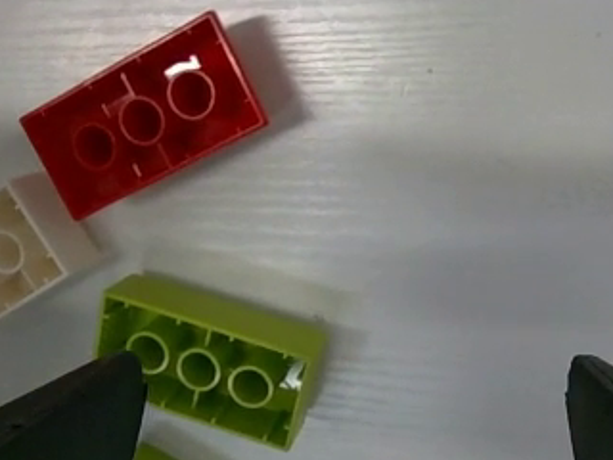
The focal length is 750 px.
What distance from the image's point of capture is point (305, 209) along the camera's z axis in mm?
222

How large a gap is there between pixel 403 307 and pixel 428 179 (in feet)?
0.128

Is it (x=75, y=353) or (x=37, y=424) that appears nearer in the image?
(x=37, y=424)

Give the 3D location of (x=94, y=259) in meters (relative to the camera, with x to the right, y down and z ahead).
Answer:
(-0.064, 0.009, 0.235)

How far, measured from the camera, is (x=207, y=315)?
0.720 feet

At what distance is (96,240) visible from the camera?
0.793 ft

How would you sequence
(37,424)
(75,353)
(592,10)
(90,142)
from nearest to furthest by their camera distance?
(37,424) → (592,10) → (90,142) → (75,353)

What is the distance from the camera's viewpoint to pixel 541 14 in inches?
7.65

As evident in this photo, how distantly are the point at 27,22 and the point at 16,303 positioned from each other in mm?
83

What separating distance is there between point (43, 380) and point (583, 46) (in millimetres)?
199

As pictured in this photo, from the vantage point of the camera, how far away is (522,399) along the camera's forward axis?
0.218 metres

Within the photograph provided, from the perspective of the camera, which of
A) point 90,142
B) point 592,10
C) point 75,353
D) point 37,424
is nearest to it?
point 37,424

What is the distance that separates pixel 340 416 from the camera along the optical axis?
234mm

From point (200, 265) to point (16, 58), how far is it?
3.21 inches

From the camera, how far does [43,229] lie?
0.727 feet

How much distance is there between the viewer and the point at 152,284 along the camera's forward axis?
23.1 cm

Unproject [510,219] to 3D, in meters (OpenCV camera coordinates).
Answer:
(0.057, -0.003, 0.208)

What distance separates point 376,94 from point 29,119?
3.71 inches

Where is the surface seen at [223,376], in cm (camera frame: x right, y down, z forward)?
(-2.4, 4.3, 22.2)

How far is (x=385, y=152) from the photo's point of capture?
0.213 meters

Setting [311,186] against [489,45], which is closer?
[489,45]

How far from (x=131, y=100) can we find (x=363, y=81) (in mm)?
62

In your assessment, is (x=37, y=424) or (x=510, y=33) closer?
(x=37, y=424)
